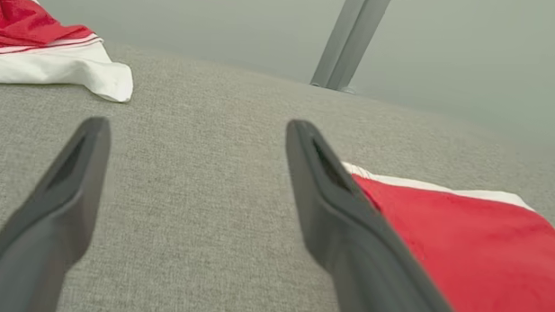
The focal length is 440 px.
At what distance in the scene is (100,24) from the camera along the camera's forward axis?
26.67 inches

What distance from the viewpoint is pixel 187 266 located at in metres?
0.232

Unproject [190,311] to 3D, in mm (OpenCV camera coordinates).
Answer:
(-42, 74, 214)

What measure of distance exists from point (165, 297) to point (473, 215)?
0.636 ft

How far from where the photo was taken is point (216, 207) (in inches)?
10.67

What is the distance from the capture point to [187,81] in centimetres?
38.9

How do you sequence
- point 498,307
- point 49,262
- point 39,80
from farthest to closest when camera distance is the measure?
point 39,80
point 498,307
point 49,262

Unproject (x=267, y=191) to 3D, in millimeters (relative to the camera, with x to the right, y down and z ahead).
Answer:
(-7, 23, 298)

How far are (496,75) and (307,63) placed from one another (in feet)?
1.103

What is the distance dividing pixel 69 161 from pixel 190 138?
0.760 ft

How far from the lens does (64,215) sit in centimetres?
7.3

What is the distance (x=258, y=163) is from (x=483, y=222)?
0.140 meters

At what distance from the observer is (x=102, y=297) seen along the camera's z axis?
0.659ft

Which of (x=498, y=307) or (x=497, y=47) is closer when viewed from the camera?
(x=498, y=307)

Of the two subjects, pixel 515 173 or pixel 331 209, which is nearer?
pixel 331 209

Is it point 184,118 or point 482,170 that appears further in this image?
point 482,170

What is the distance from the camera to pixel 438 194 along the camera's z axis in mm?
305

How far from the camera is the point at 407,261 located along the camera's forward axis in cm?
7.9

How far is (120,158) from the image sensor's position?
0.273 m

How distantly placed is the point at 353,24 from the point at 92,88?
21.82 inches

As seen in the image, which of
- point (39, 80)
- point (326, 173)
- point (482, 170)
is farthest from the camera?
point (482, 170)

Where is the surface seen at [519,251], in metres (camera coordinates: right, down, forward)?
(0.138, 0.054, 0.297)

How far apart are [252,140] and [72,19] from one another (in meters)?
0.501
